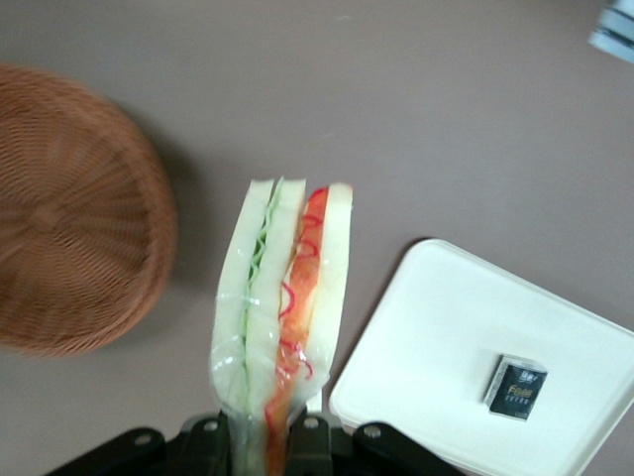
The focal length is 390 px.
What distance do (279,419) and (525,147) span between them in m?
0.444

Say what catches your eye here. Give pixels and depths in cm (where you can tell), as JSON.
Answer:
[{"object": "cream rectangular tray", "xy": [446, 337], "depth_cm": 48.5}, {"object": "round reddish-brown wicker basket", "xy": [70, 213], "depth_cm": 41.7}, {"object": "clear-wrapped white-bread sandwich wedge", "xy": [284, 317]}, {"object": "small black packet", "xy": [515, 387], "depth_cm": 48.5}]

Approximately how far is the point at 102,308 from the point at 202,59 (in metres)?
0.298

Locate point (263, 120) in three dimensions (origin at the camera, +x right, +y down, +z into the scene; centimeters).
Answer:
(-6.2, -13.5, 42.2)

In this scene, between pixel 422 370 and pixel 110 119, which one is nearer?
pixel 110 119

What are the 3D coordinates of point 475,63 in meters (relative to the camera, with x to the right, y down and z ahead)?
(0.171, -0.197, 0.421)

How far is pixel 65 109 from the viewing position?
37.5cm

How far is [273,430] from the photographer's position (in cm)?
11.4

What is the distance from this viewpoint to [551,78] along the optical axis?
42.8 cm

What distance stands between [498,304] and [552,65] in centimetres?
28.2

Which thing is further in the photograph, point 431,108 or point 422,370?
point 422,370

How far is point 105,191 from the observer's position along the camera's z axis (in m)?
0.413

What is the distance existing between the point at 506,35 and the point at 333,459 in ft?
1.538

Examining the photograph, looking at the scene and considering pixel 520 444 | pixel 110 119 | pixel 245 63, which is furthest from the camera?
pixel 520 444

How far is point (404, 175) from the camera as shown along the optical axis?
44.3 cm

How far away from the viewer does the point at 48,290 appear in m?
0.435

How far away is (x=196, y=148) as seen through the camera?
424 mm

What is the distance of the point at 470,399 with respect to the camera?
0.506 metres
